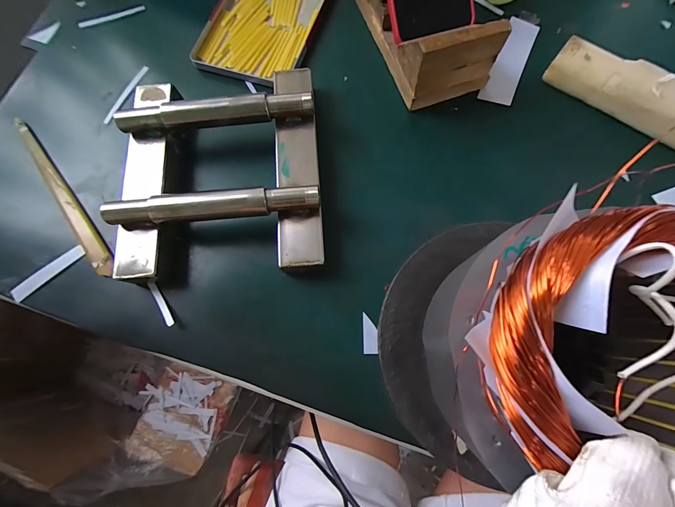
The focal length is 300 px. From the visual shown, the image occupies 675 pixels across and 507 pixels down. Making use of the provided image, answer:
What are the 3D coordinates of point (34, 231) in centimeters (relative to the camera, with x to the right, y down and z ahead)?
(-36.7, -2.7, 36.4)

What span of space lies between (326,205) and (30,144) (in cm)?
34.1

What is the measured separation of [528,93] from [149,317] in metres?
0.425

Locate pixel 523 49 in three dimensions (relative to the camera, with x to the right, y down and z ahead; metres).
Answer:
(0.196, -0.216, 0.318)

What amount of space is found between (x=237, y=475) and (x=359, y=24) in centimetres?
63.1

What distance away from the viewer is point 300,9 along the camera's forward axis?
0.351m

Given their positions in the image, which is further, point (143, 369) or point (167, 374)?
point (143, 369)

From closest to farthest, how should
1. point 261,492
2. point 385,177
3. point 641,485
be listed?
point 641,485 < point 385,177 < point 261,492

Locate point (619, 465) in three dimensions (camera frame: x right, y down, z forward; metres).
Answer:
(0.085, 0.064, 0.090)

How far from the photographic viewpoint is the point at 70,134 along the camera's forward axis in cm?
40.9

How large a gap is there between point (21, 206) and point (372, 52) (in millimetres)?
428

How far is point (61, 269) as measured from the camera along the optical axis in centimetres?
28.0

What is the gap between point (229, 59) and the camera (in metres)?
0.335

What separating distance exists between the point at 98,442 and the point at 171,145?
86.3 centimetres

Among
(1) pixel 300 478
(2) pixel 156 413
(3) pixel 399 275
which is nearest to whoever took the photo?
(3) pixel 399 275

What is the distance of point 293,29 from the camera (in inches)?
13.51

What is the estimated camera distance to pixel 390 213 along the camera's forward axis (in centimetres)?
29.6

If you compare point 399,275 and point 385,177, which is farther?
point 385,177

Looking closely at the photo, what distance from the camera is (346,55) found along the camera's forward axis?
334 mm

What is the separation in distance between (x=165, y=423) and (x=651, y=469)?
0.812m

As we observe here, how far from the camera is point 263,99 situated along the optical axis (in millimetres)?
267

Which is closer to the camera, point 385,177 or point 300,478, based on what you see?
point 385,177

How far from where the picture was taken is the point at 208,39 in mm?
345
